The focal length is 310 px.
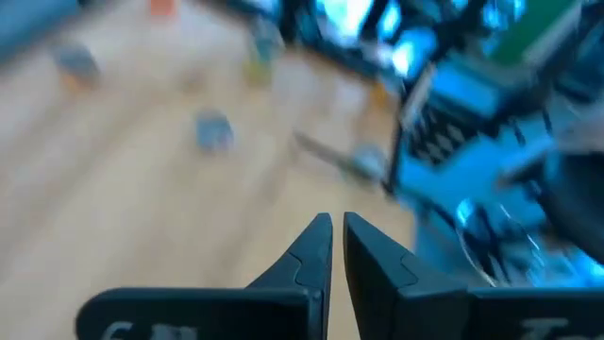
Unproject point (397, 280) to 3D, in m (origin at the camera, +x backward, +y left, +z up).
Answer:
(-0.061, -0.019, -0.021)

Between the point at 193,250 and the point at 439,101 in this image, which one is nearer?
the point at 193,250

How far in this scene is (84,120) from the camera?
520mm

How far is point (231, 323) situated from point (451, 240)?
1.847 metres

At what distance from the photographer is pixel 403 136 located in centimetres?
76.0

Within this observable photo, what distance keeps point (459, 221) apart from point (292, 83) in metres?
1.362

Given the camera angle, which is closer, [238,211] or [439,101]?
[238,211]

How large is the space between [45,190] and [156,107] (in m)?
0.223

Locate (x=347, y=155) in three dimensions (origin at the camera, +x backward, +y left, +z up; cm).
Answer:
(-66.8, -9.4, 3.9)

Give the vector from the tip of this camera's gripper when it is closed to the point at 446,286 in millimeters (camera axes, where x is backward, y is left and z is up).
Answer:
(52, -17, -3)

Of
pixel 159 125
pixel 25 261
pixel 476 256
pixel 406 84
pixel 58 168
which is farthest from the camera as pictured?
pixel 476 256

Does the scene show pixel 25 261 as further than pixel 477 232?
No

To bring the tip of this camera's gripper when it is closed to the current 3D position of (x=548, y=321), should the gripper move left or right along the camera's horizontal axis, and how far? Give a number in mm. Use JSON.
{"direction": "right", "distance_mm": 19}

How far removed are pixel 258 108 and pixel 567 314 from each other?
0.653 meters

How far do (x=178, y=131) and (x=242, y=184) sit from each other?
0.512ft

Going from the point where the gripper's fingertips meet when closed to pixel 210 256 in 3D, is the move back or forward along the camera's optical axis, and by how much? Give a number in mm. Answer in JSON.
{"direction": "forward", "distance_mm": 363}

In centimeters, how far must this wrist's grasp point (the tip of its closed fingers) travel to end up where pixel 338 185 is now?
51.0

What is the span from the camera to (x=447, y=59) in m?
0.677

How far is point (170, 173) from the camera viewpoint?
1.708ft

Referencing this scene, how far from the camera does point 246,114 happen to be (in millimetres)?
637

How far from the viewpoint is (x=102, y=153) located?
0.501 meters

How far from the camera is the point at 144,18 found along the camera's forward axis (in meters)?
0.684

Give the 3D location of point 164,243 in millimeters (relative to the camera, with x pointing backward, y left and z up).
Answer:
(-462, 213, -107)

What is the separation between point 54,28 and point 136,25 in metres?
0.146

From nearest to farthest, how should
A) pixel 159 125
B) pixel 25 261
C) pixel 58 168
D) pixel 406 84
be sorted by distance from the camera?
pixel 25 261, pixel 58 168, pixel 159 125, pixel 406 84

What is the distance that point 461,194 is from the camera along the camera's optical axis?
5.704 feet

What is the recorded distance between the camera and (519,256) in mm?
1521
